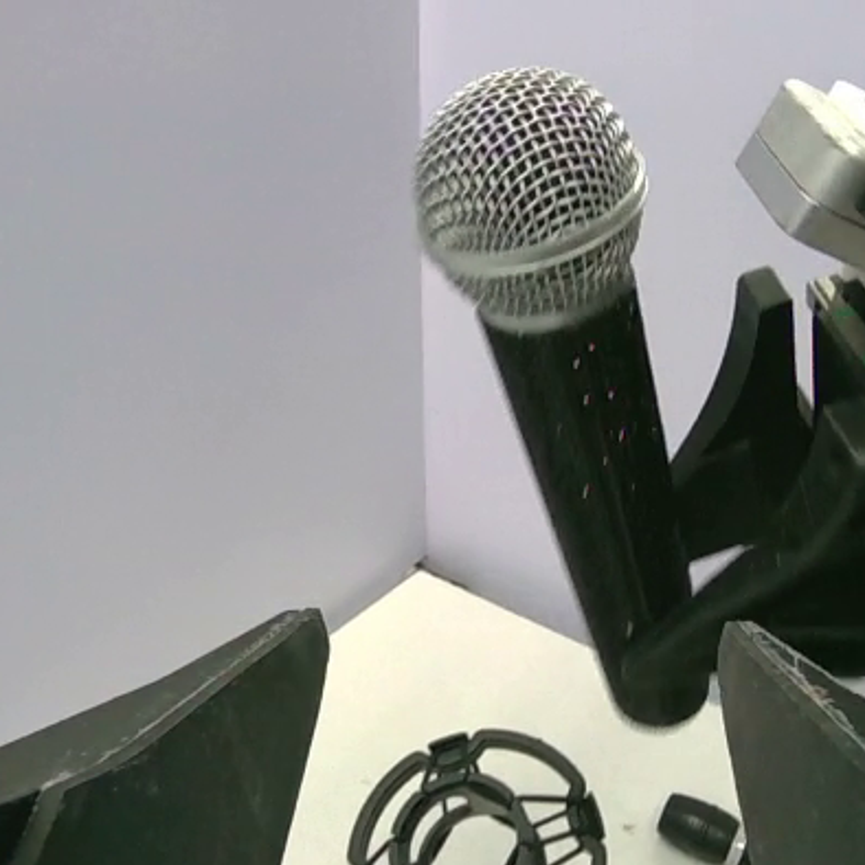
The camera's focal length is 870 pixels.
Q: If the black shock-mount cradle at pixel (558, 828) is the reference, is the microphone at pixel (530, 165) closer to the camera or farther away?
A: closer
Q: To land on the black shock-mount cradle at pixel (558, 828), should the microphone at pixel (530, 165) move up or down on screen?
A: down
